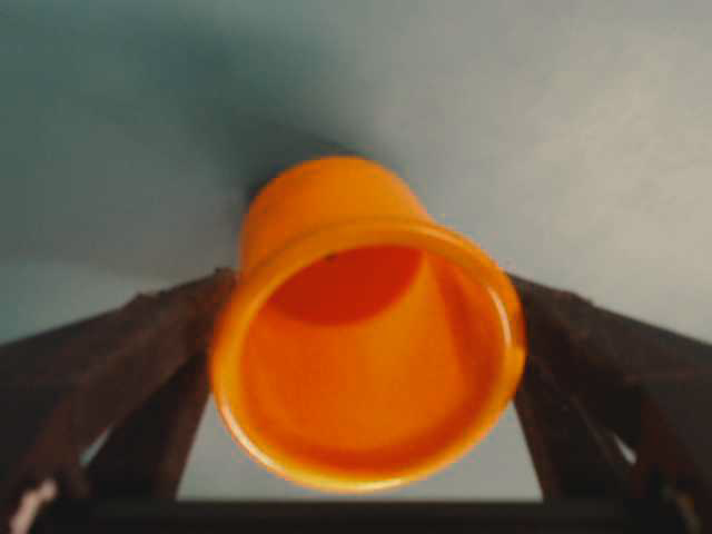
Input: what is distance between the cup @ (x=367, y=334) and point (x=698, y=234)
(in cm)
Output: 11.3 cm
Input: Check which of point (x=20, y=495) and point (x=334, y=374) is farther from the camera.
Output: point (x=334, y=374)
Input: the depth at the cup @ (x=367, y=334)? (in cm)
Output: 18.9 cm
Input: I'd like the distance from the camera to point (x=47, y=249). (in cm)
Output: 18.7 cm
